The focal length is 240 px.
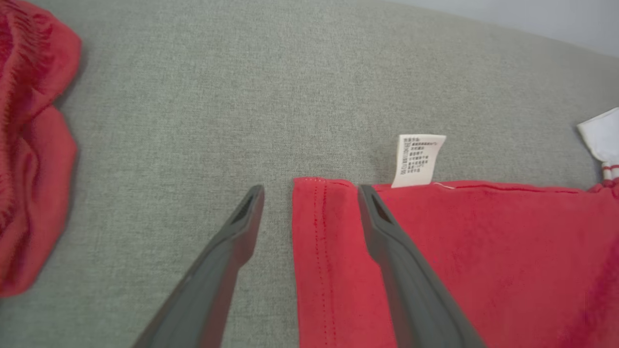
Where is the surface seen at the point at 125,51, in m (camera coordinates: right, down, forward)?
(-0.124, -0.079, 0.153)

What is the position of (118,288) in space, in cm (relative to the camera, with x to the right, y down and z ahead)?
(-8.9, 5.7, 10.6)

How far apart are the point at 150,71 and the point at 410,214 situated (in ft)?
0.609

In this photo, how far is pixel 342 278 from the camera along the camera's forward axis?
0.387 ft

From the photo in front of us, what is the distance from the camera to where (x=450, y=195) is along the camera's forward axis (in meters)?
0.141

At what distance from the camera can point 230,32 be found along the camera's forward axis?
17.4cm

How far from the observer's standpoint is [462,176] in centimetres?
15.2

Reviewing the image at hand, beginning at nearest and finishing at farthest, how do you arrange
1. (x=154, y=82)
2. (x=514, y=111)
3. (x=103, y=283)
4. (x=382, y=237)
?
(x=382, y=237)
(x=103, y=283)
(x=154, y=82)
(x=514, y=111)

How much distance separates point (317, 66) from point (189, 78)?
0.289ft

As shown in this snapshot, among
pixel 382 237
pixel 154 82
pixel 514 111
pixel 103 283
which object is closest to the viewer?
pixel 382 237

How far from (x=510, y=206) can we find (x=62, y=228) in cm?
25.1

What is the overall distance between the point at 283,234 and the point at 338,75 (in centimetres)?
11.8

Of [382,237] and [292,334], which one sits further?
[292,334]

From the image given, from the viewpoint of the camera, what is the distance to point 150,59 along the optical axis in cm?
15.4

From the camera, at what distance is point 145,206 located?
4.71 inches

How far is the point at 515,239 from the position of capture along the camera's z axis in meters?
0.137

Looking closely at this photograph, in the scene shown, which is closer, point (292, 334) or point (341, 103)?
point (292, 334)

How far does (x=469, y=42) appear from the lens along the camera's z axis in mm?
216

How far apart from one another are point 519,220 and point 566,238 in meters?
0.037

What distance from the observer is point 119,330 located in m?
0.101

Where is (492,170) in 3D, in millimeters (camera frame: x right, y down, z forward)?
(127, 2, 158)

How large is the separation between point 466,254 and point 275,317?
0.110 metres

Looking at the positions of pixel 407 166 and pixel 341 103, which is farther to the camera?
pixel 341 103
